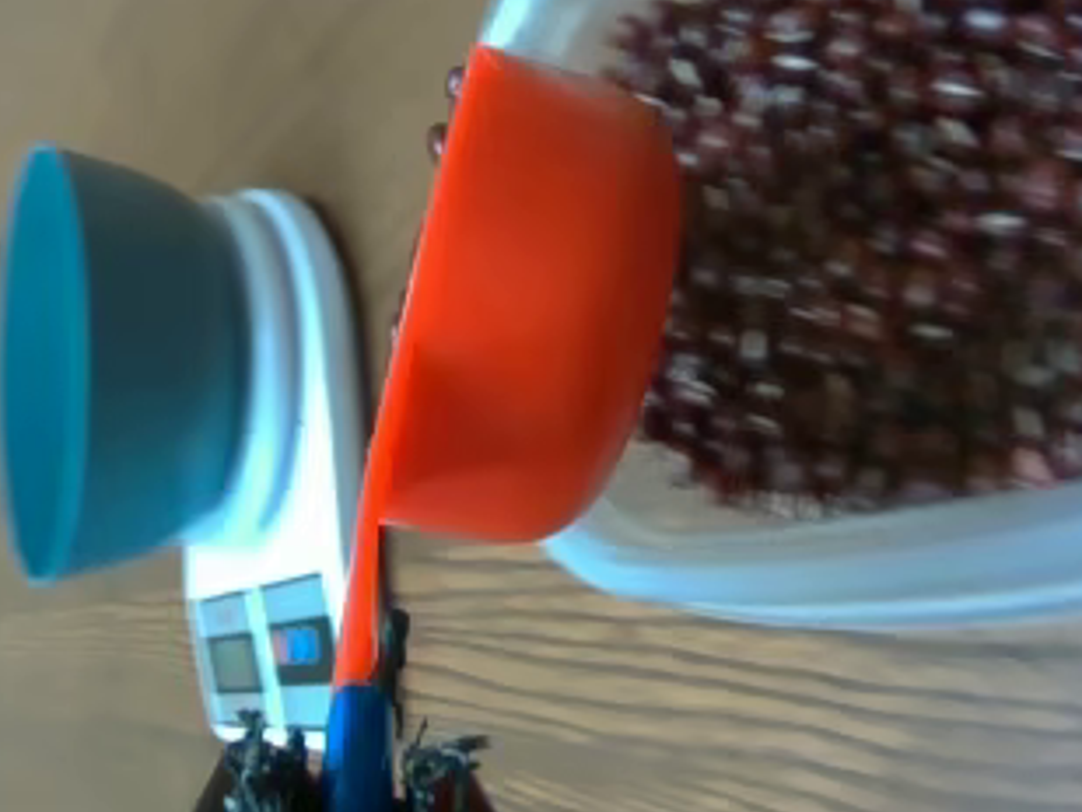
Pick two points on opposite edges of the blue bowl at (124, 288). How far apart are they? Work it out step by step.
True size ≈ 13.7 cm
Edges: (122, 169), (122, 558)
Size in the image = 558 − 169 = 389 px
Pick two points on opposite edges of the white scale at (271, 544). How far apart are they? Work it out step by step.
True size ≈ 19.9 cm
Edges: (257, 707), (294, 201)
Size in the image = √((294 − 257)² + (707 − 201)²) = 507 px
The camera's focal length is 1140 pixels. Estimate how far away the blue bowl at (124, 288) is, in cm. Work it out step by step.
Distance = focal length × true size / size in the image = 1140 × 13.7 / 389 = 40.1 cm
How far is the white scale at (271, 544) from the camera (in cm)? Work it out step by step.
Distance = focal length × true size / size in the image = 1140 × 19.9 / 507 = 44.7 cm
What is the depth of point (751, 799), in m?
0.25
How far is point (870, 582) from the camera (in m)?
0.14
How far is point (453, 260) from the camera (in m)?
0.12
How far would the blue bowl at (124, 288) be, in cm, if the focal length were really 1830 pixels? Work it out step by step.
Distance = focal length × true size / size in the image = 1830 × 13.7 / 389 = 64.4 cm
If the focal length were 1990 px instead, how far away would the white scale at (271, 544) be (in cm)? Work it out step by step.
Distance = focal length × true size / size in the image = 1990 × 19.9 / 507 = 78.1 cm
